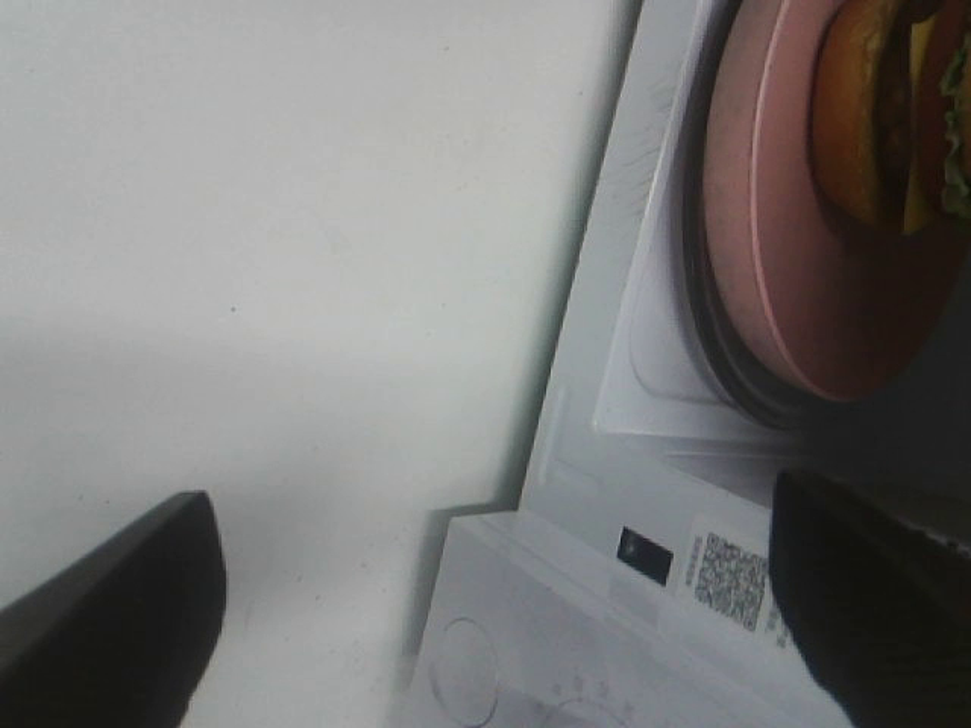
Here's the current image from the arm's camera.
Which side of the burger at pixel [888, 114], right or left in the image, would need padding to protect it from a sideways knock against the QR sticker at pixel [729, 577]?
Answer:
Left.
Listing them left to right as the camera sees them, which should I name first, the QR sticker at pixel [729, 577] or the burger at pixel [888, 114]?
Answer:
The QR sticker.
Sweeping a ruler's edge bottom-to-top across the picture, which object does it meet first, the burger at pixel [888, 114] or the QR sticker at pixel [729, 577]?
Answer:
The QR sticker.
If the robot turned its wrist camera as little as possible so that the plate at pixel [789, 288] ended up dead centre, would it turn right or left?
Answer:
Right.
